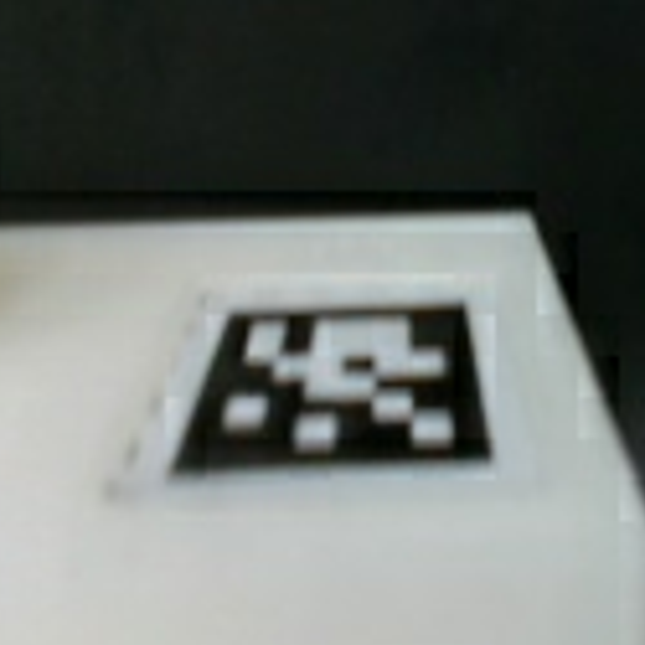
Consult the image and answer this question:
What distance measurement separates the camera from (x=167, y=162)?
9.0 cm

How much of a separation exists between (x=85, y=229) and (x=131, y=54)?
0.01m

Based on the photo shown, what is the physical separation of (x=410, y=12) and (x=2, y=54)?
0.142 ft

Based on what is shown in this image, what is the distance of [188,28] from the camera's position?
8.7 centimetres

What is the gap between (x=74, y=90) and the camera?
90mm

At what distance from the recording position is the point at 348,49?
8.5 centimetres

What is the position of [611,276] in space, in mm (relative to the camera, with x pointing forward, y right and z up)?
(85, 31, 3)

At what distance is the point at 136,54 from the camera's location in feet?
0.29

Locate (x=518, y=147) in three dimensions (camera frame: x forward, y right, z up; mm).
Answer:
(84, 21, 10)

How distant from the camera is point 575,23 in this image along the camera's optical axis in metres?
0.08

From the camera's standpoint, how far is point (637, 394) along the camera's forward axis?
8.7cm

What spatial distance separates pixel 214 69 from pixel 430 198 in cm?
2.4

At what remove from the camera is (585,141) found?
0.08 metres

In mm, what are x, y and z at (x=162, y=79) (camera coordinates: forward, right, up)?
(89, -17, 15)

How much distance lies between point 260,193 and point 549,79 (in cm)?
3.2

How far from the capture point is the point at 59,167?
3.63 inches
